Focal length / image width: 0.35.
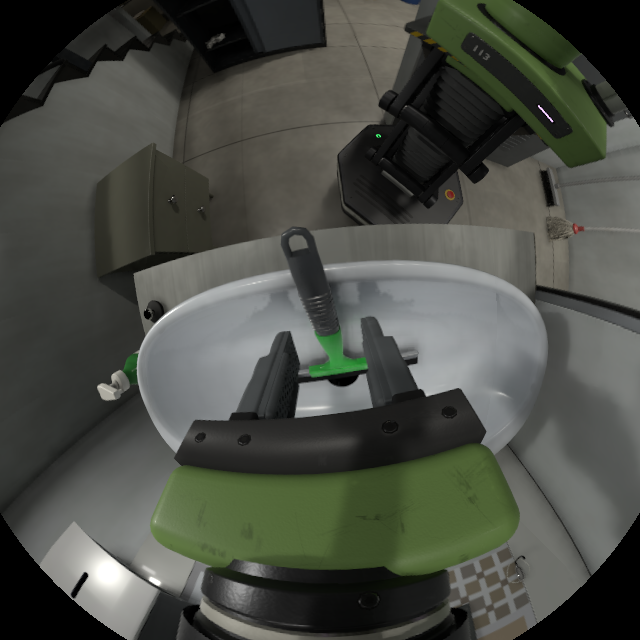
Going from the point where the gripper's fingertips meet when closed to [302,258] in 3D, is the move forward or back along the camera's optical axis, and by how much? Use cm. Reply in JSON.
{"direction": "back", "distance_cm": 2.2}

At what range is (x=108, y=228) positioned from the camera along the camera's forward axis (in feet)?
1.71

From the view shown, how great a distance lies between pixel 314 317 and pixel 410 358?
17.9 cm

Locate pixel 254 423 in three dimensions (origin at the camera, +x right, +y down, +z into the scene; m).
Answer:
(-0.021, 0.034, 0.066)

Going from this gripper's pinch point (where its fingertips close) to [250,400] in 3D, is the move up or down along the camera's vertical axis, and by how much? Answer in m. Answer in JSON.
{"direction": "down", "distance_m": 0.020}

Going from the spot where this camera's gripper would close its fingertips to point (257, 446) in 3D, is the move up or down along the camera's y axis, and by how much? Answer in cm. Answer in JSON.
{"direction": "down", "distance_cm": 2.2}

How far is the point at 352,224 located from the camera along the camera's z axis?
1.02m

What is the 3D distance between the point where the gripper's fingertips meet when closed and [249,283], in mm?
79

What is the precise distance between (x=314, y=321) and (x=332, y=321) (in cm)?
1.6

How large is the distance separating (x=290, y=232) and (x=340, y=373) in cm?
23.0

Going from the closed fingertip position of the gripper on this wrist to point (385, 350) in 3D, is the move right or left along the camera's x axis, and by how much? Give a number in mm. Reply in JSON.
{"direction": "right", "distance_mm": 25}

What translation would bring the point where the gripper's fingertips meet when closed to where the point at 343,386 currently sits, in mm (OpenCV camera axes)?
(29, 84, 172)

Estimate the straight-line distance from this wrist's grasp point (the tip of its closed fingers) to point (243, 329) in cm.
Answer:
15.7

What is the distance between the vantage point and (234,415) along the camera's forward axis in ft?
0.27

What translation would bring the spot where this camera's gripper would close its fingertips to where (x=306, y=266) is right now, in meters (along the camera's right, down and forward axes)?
(-0.014, -0.048, -0.018)

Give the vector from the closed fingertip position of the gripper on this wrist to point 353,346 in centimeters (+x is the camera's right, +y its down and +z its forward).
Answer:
(4.0, 2.1, 15.3)

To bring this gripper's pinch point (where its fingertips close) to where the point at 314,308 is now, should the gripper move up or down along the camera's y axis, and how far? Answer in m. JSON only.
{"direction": "up", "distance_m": 0.024}

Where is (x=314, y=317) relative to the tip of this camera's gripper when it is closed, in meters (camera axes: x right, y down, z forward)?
(-0.010, -0.017, 0.029)

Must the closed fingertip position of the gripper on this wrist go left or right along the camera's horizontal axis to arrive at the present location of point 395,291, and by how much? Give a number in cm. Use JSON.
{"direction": "right", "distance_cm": 6.7}

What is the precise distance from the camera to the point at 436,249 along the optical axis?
280 millimetres
